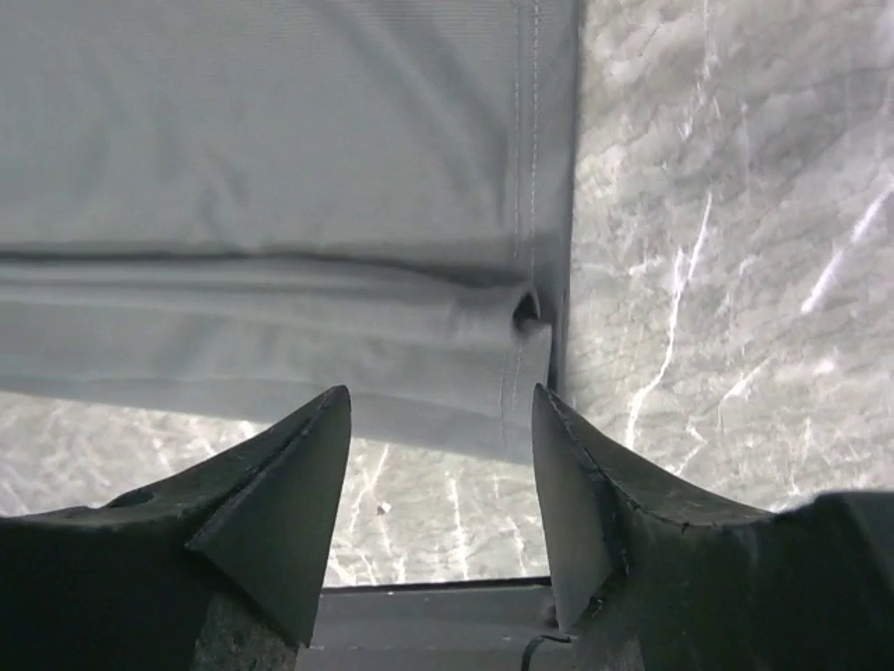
- range to the grey cloth located at 268,203 (cm): 23.3
- gripper lateral delta to the grey cloth located at 268,203 (cm): 7.6 to the left
